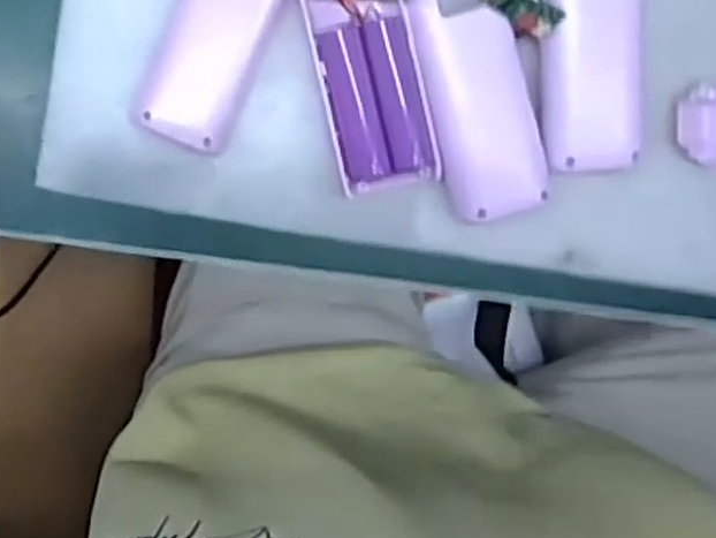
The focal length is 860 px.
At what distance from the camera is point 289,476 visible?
395mm

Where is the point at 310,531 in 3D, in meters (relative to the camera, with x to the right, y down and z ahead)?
(-0.020, 0.100, 0.337)

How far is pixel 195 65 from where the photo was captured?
358mm

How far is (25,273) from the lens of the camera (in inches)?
18.49

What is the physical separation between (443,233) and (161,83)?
143 mm

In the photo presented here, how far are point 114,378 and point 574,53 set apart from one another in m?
0.373

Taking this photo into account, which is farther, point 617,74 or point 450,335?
point 450,335

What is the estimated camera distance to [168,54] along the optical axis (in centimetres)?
35.9

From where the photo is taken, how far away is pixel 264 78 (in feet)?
1.225

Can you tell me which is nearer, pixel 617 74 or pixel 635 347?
pixel 617 74

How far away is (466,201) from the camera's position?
38.6cm

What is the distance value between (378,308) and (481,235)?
22.4 cm

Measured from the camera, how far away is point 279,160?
1.250 ft

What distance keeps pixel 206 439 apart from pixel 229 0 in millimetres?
222

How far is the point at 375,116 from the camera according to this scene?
1.225 feet

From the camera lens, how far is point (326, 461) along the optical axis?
0.415 m

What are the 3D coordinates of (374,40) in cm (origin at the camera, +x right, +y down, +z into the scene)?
(0.5, -9.6, 36.6)

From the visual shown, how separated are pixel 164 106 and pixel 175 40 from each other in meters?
0.029

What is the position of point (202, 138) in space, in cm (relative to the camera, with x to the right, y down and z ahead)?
(-6.7, -5.6, 35.9)

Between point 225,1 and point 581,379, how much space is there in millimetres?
407
